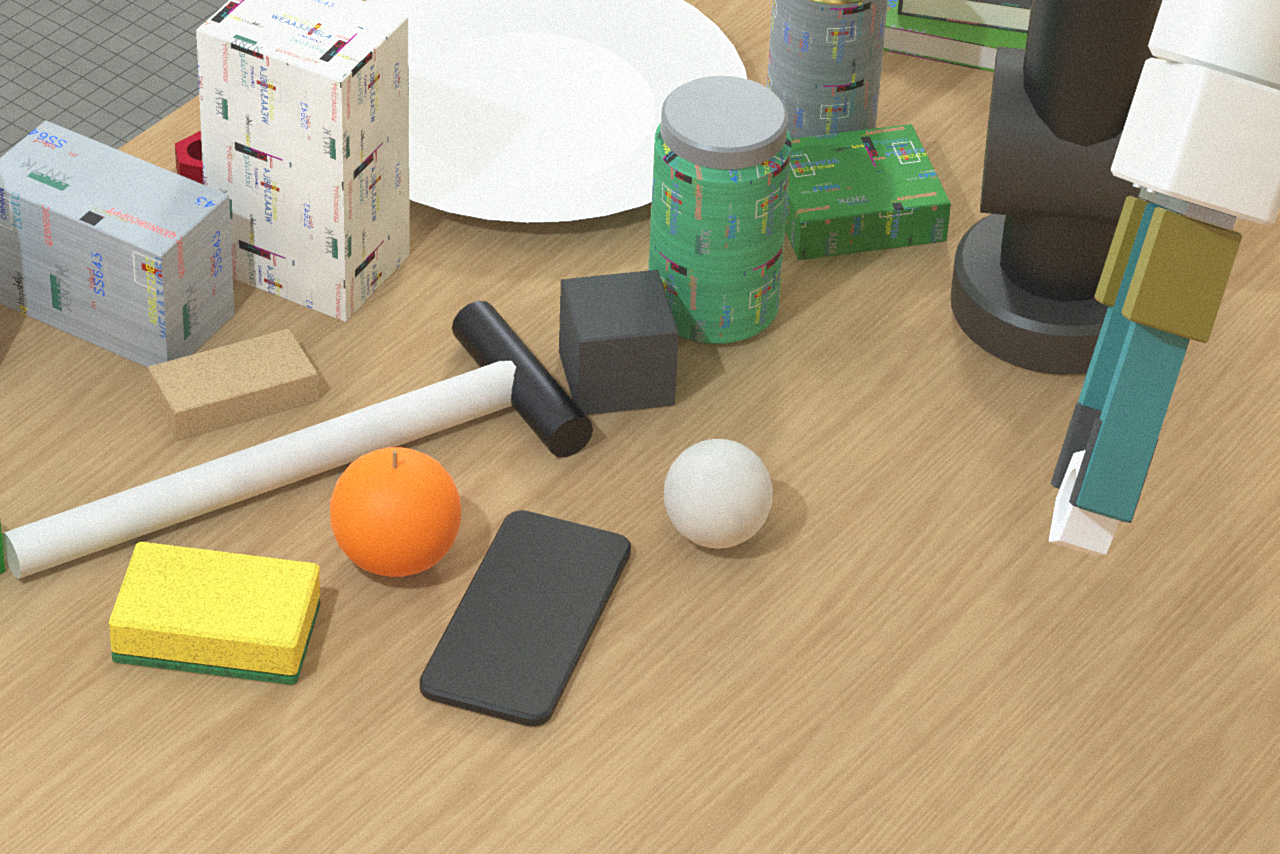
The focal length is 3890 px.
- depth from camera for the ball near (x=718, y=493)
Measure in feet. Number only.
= 6.5
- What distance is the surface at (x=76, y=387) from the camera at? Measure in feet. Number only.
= 6.9
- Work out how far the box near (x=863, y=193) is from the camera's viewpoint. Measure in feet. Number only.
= 7.3
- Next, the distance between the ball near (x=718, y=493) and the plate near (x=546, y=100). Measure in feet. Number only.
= 1.3
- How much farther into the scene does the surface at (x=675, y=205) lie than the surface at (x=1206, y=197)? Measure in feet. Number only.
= 1.9
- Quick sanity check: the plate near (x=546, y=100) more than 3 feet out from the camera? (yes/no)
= yes
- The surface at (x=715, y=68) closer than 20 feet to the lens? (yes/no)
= yes
